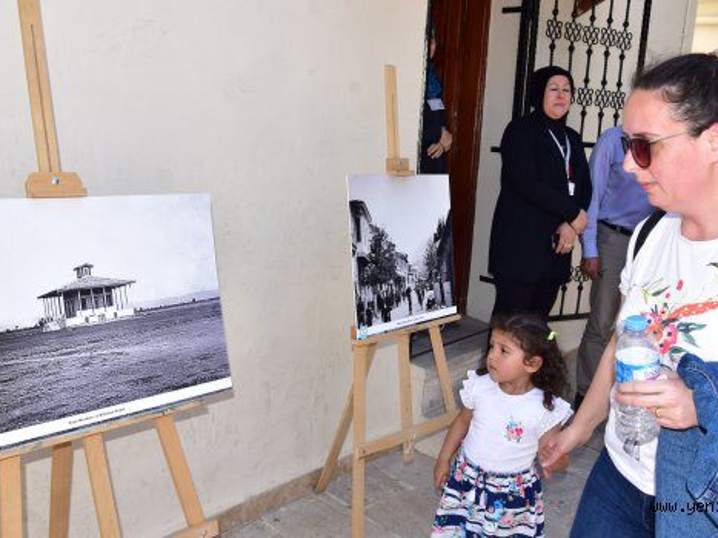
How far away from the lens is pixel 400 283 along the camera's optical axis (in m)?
2.65

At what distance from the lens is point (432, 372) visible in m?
3.54

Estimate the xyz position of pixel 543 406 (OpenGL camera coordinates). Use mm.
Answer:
(651, -485, -2140)

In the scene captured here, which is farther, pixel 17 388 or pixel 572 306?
pixel 572 306

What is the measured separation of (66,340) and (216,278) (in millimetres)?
495

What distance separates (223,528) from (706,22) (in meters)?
9.59

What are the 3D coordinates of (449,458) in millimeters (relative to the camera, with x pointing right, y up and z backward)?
(329, -686, -2207)

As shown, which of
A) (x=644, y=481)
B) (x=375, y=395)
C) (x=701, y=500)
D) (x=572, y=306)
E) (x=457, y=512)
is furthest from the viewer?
(x=572, y=306)

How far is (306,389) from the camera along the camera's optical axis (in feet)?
9.63

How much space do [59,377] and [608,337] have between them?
289 centimetres

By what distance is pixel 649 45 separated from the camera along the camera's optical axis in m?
4.95

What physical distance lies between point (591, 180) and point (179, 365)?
2.49 m

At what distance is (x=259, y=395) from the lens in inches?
108

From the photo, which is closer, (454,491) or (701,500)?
(701,500)

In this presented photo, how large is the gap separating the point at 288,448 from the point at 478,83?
2755mm

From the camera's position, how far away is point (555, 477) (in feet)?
10.6

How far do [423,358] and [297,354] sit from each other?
3.57 ft

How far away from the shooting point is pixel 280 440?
2.88 m

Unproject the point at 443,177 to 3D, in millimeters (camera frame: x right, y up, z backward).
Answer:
(391, 422, -2817)

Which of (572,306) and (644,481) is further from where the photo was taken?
(572,306)

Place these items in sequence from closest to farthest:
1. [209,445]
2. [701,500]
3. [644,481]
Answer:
[701,500]
[644,481]
[209,445]

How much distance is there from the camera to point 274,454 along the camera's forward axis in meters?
2.87

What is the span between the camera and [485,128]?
14.3 ft
